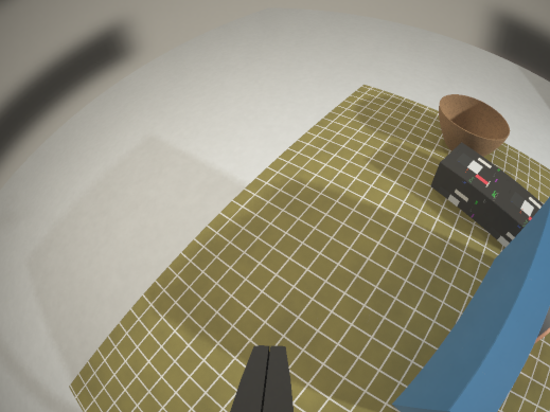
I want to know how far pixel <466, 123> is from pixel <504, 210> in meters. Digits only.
0.254
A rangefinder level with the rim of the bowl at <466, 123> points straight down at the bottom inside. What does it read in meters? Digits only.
0.070
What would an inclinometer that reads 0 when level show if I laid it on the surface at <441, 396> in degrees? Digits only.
90
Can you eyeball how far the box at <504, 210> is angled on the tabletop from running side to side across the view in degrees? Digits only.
53
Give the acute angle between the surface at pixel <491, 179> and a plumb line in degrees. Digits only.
90
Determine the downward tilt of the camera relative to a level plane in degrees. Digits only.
51
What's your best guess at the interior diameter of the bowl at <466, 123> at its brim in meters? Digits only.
0.138
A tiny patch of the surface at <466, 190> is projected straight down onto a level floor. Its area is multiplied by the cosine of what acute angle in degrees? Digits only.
89
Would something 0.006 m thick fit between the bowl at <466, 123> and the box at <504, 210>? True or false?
True.
